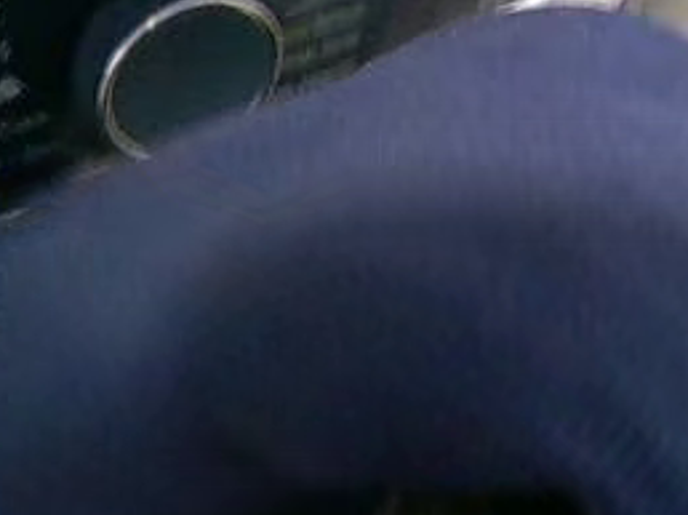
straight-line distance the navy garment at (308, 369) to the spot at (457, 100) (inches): 0.8
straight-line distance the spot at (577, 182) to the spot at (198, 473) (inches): 1.3
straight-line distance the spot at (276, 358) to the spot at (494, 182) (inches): 0.7
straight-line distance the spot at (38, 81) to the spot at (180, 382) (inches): 8.3
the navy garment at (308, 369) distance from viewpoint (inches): 2.6
